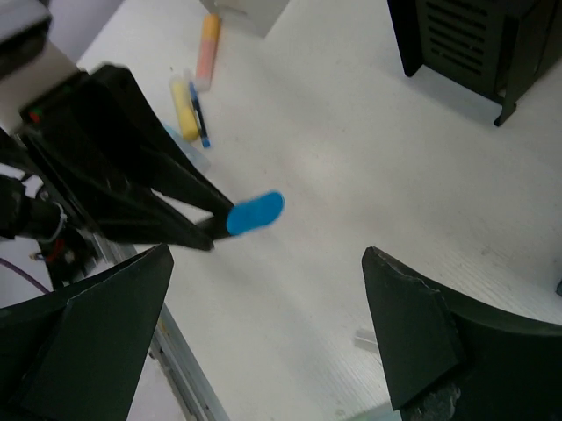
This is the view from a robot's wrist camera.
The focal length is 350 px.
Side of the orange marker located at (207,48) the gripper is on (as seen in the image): right
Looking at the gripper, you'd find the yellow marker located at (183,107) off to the left in this shot.
